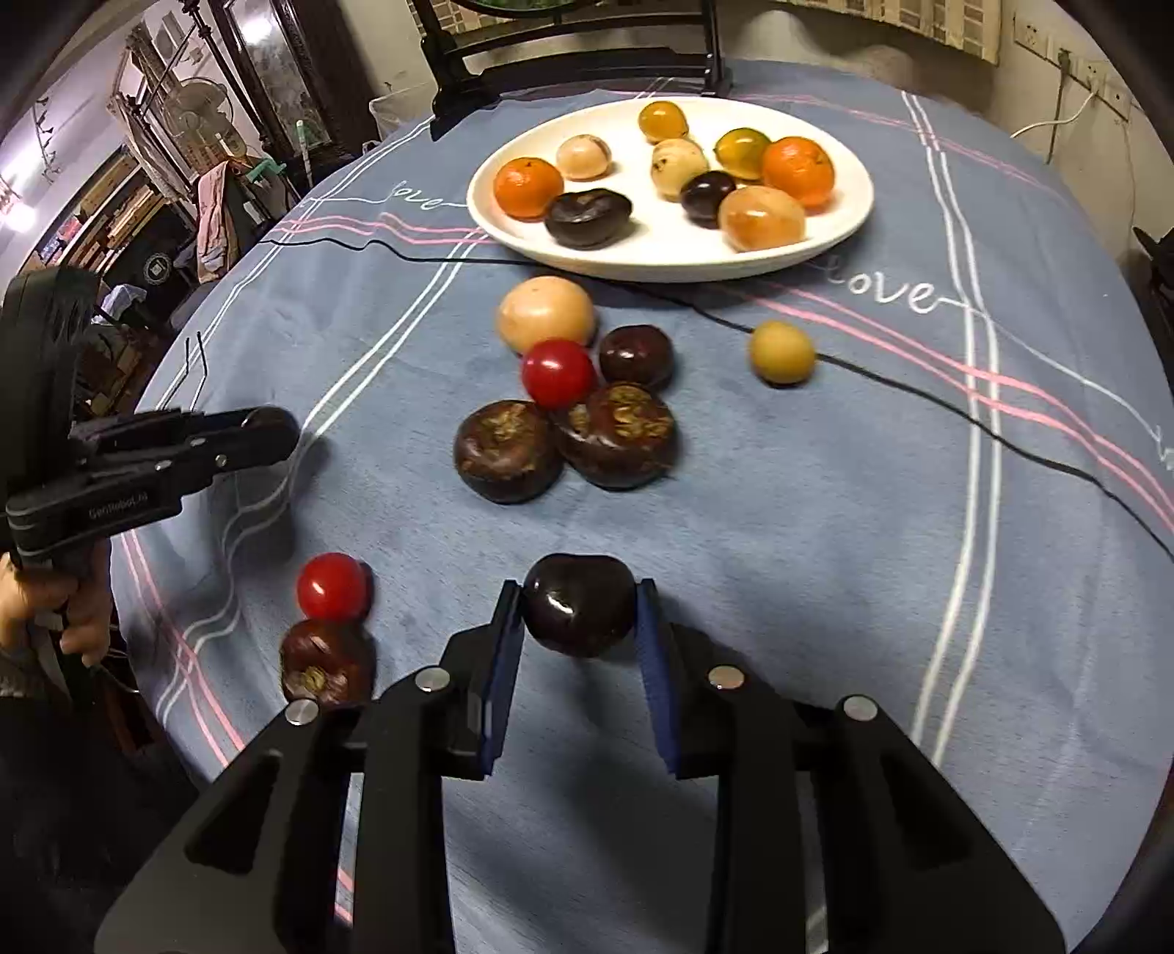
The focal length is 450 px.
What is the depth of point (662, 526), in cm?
15.6
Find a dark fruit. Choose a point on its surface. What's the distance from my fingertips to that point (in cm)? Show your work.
Where the fingertips would meet: pixel (585, 603), depth ≈ 12.9 cm
Dark fruit: pixel (577, 601), depth ≈ 11.2 cm
Forward = object depth - fingertip depth = 11.2 - 12.9 = -1.7 cm
Right of the fingertips ≈ -0.2 cm
Down from the fingertips ≈ -0.6 cm
Distance = √(forward² + right² + down²) = √((-1.7)² + (-0.2)² + (-0.6)²) = 1.8 cm
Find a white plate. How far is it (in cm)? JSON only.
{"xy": [666, 246], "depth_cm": 22.0}
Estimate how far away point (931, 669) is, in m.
0.108
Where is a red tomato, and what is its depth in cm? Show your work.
Pixel: (556, 369)
Edges: (523, 384), (592, 361)
Size in pixels = √((592 - 523)² + (384 - 361)²) = 73 px
Physical size ≈ 2.9 cm
Depth = focal length × physical size / size in pixels = 450 × 2.9 / 73 = 17.9 cm
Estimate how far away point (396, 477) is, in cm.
19.4
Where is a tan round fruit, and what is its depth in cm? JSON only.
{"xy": [548, 306], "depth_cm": 18.7}
